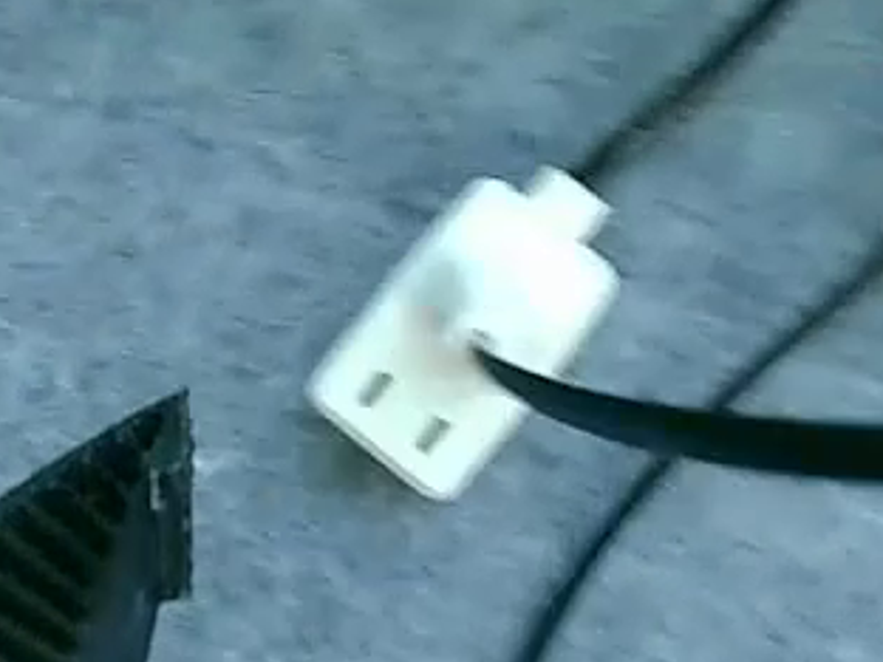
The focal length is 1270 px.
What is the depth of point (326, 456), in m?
0.234
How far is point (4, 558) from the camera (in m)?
0.109
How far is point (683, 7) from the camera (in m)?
0.220
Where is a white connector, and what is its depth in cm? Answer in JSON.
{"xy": [505, 275], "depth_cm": 20.6}
